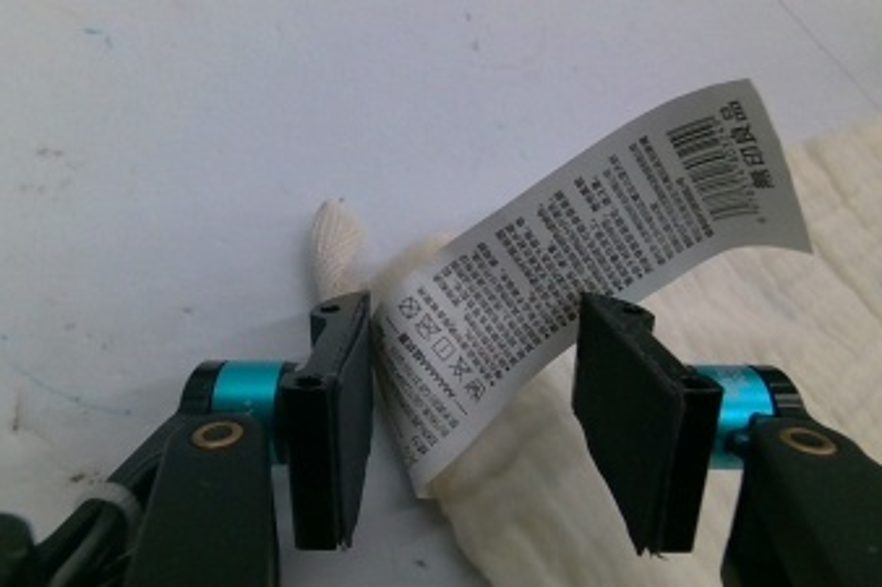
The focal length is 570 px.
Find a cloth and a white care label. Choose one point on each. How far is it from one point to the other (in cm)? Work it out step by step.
Cloth: pixel (851, 314), depth ~ 15.9 cm
White care label: pixel (671, 194), depth ~ 11.0 cm
Gap in the image plane ~ 7.7 cm
Depth gap = 15.9 - 11.0 = 4.9 cm
Straight-line distance = sqrt(gap in the image plane**2 + depth gap**2) = sqrt(7.7**2 + 4.9**2) = 9.1 cm
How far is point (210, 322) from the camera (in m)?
0.11
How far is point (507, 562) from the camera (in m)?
0.10
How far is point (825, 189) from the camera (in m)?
0.18
